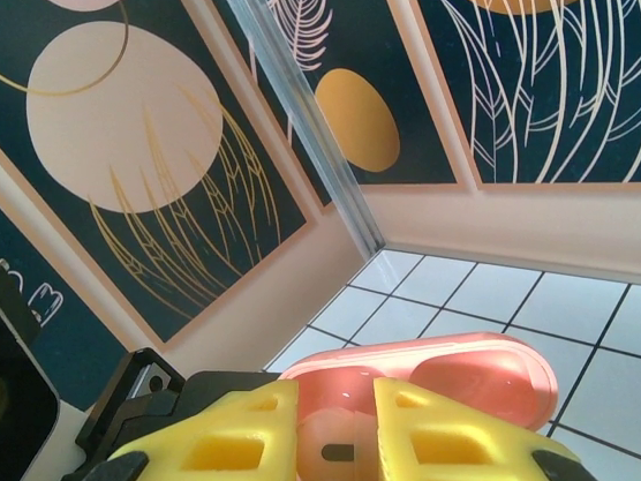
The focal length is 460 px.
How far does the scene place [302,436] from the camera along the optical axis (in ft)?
0.306

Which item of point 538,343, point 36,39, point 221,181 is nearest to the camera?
point 538,343

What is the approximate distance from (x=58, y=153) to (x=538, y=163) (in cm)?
59.6

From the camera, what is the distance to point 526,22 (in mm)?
445

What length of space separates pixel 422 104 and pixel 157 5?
394mm

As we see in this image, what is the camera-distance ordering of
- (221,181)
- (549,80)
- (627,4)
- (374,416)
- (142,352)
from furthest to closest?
(221,181) → (549,80) → (627,4) → (142,352) → (374,416)

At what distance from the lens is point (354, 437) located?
92 millimetres

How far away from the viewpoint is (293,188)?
78.7cm

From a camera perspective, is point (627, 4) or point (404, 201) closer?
point (627, 4)

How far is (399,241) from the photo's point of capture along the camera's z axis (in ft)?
2.762

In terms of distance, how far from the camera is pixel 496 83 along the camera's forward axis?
0.511 m

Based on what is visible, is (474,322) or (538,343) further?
(474,322)

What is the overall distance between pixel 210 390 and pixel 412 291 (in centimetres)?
58.7

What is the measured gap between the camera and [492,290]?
0.604 metres

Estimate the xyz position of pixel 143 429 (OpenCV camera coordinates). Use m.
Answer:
(-0.048, 0.051, 0.123)

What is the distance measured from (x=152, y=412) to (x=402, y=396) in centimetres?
8.0

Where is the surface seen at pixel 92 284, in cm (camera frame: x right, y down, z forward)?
(-30.7, 5.9, 61.6)

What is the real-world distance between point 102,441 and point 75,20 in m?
0.614

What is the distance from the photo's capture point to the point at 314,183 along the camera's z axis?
0.812m

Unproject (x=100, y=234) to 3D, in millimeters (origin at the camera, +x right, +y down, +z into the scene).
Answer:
(-297, -8, 617)

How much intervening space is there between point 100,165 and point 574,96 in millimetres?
577

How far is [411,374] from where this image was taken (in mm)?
97
